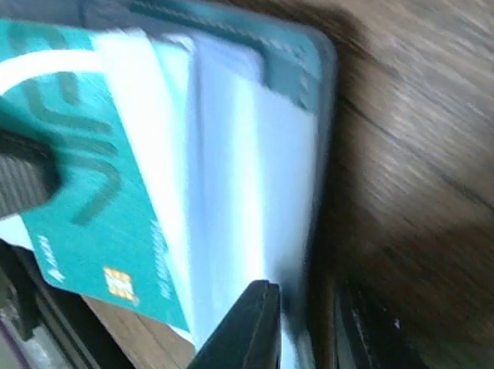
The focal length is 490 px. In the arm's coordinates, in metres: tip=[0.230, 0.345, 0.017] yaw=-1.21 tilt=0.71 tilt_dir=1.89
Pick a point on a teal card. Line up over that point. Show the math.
Teal card: pixel (35, 82)
Going straight down, the gripper lands at: (310, 308)
Offset right in the picture ≈ -0.061 m
Offset up in the picture ≈ 0.038 m
Picture right, in the arm's axes = (cos(yaw), sin(yaw)) = (cos(-1.21), sin(-1.21)) = (0.353, -0.936)
Picture up, in the arm's axes = (-sin(yaw), cos(yaw)) = (0.936, 0.353)
Move = offset right · picture right + offset up · picture up = -0.061 · (0.353, -0.936) + 0.038 · (0.936, 0.353) = (0.014, 0.071) m
Target = tip + move = (0.230, 0.345) + (0.014, 0.071) = (0.244, 0.416) m
Distance to move = √(0.014² + 0.071²) = 0.072 m
Lined up before the move (within 0.02 m)? 0.072 ≥ 0.02, so no
